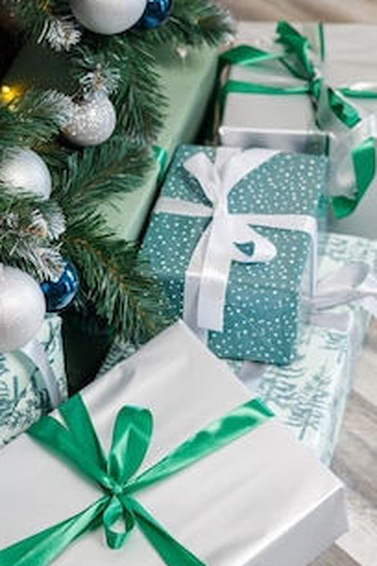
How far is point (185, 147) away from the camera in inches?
63.4

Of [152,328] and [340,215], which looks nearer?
[152,328]

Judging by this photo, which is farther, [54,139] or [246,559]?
[54,139]

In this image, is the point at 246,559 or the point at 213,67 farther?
the point at 213,67

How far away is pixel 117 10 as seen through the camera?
139cm

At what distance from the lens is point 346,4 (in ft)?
7.46

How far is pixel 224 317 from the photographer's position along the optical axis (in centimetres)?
146

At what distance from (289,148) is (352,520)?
0.46 m

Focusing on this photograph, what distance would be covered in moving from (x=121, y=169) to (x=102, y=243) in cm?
13

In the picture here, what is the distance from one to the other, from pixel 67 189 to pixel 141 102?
15 cm

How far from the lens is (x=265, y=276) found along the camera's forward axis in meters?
1.44

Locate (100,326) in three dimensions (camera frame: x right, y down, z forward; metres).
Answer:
(-0.10, 0.05, 1.49)

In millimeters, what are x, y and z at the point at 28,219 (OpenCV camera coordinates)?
(-149, -59, 1243)

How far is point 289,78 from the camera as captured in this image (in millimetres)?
1708

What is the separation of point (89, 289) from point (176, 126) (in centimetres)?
29

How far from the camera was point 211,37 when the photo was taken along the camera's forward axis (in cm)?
163

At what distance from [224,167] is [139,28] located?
0.19 metres

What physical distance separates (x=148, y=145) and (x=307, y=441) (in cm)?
39

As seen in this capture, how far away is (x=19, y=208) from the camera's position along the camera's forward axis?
1.25m

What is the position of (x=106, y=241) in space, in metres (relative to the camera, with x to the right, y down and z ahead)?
(-0.09, -0.04, 1.41)

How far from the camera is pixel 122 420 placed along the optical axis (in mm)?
1332
